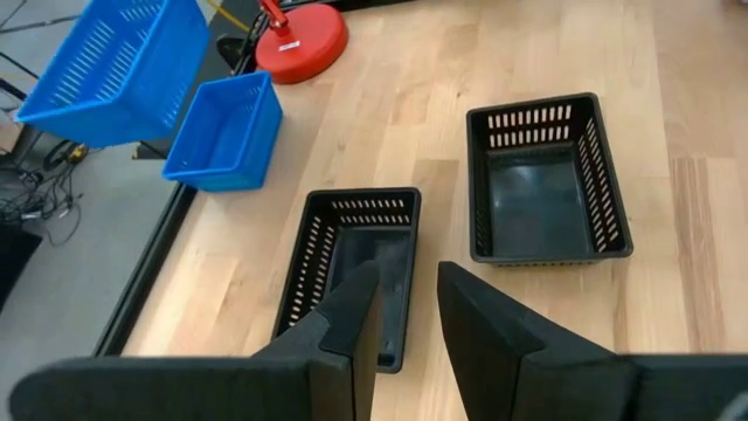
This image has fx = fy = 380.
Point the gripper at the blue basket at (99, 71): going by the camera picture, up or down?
up

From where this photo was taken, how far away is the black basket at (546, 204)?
0.349 metres

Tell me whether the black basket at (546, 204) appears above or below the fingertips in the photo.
above

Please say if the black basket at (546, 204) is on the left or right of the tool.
right

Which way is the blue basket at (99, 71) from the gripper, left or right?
left

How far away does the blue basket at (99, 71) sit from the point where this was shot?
0.345 metres

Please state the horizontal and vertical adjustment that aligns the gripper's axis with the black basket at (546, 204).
right by 0.145 metres / down by 0.056 metres

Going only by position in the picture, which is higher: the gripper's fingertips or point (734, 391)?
the gripper's fingertips

